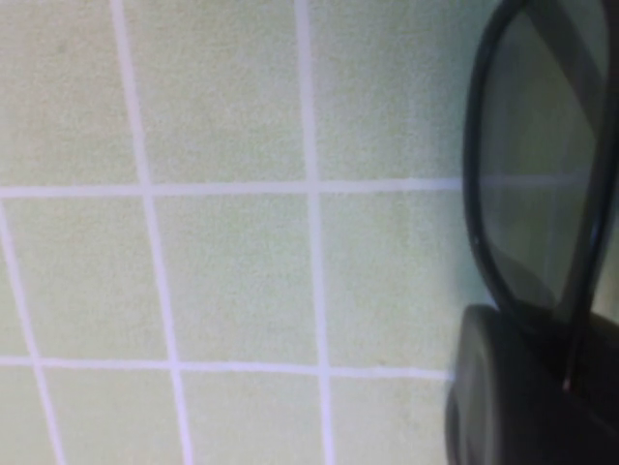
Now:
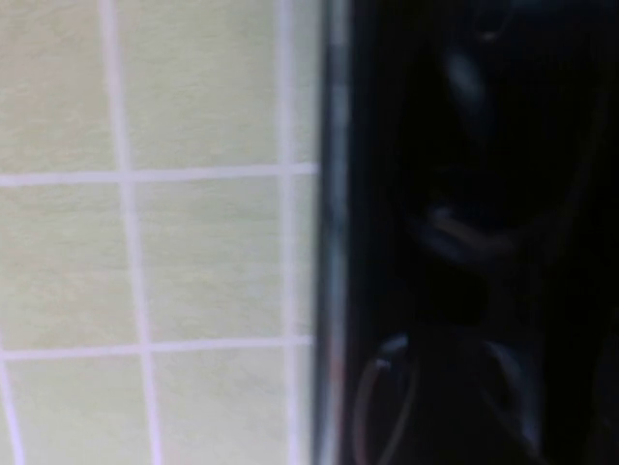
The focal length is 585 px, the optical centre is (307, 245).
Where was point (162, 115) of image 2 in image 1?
out of view
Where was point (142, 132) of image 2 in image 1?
out of view
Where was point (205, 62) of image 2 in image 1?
out of view
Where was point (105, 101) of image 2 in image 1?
out of view
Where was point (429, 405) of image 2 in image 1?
on the gripper
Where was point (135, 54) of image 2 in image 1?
out of view
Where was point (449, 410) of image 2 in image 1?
on the gripper
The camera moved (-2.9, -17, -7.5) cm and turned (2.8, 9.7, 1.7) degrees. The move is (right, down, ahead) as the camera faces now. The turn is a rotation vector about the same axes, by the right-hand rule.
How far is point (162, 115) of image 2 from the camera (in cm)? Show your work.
Match in image 1: out of view, so can't triangulate
Depth ≈ 14.1 cm
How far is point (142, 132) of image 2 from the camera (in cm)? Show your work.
Match in image 1: out of view, so can't triangulate
Depth ≈ 14.2 cm
